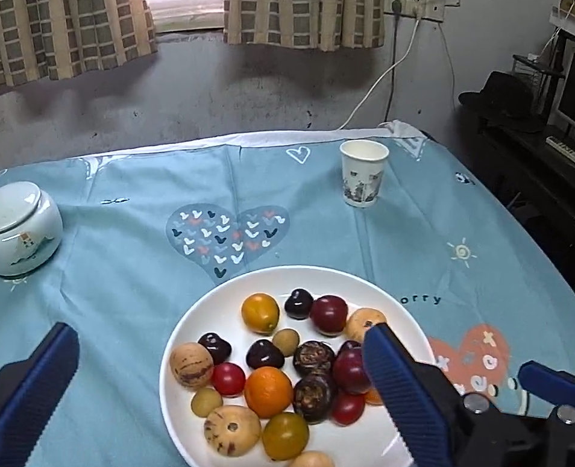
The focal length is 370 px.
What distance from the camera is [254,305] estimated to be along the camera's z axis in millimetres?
356

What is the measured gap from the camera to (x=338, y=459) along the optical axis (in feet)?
0.900

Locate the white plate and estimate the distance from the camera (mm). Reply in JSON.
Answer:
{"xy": [389, 466], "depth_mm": 256}

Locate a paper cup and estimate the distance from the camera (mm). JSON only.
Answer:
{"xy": [364, 172], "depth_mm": 509}

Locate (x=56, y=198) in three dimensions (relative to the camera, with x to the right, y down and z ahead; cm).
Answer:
(-36.4, -5.5, 50.6)

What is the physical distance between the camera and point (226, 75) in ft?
3.363

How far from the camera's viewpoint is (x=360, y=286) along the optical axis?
394 mm

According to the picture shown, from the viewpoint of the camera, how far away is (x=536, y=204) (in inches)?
38.05

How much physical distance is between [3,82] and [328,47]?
2.966 ft

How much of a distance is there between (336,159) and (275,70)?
0.580 meters

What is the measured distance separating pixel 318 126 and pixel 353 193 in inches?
29.82

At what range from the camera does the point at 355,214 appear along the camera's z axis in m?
0.533

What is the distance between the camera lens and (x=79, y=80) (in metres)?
0.890

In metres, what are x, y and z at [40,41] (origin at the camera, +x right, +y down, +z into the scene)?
(-0.618, -0.506, 0.705)

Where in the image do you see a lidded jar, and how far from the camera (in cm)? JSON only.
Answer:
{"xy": [16, 235], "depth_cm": 36.1}

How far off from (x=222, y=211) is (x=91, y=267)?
0.649 feet

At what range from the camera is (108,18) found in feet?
2.358

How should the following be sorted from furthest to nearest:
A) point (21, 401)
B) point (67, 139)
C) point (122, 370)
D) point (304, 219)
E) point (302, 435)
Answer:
point (67, 139), point (304, 219), point (122, 370), point (302, 435), point (21, 401)

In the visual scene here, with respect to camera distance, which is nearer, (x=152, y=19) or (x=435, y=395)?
(x=435, y=395)

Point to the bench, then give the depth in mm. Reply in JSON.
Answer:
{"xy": [123, 273], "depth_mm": 419}

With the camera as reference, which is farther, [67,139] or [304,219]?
[67,139]
